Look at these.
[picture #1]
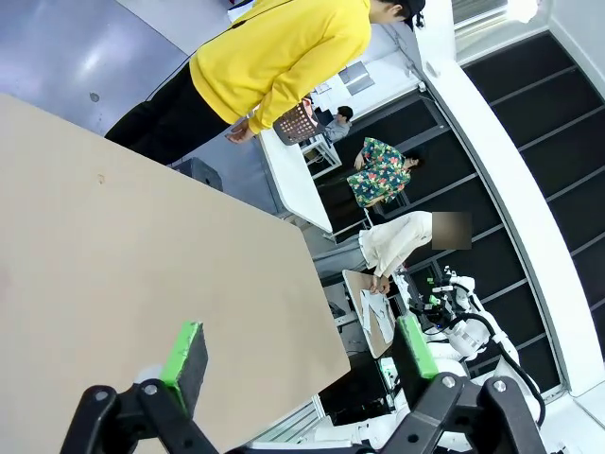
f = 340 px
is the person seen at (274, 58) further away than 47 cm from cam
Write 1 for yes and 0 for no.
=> 1
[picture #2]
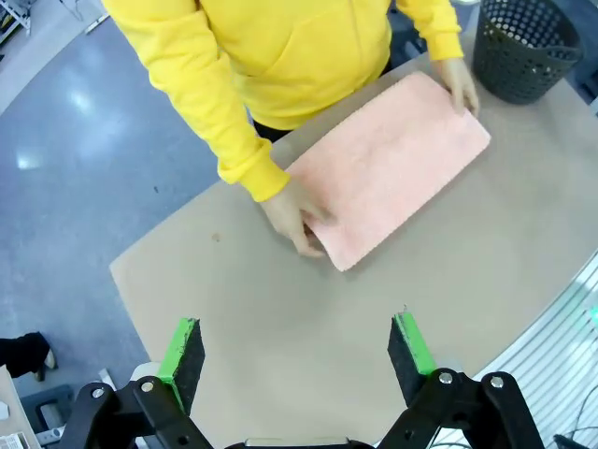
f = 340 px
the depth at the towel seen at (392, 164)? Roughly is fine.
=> 60 cm.
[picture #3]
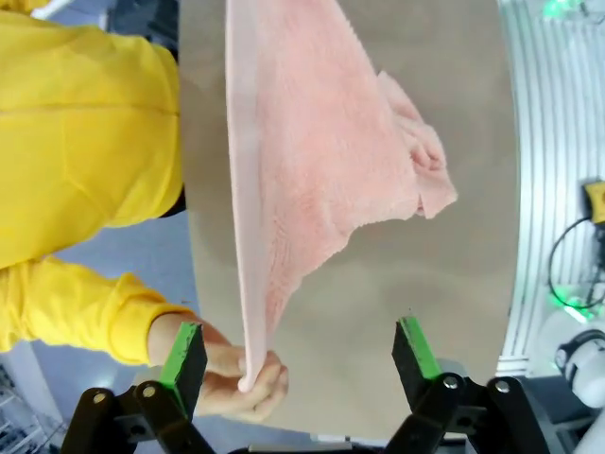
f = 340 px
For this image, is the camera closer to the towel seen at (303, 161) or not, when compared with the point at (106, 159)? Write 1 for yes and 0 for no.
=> 1
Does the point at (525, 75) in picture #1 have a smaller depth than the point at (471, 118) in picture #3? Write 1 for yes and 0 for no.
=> 0
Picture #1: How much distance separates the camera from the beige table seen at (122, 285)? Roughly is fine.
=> 48 cm.
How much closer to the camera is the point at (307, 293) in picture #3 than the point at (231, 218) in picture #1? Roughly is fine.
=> 30 cm.
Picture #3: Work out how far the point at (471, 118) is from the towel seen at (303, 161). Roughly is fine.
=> 32 cm.
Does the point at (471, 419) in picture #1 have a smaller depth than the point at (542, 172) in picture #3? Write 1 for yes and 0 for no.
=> 1
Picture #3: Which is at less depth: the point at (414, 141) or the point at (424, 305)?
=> The point at (414, 141).
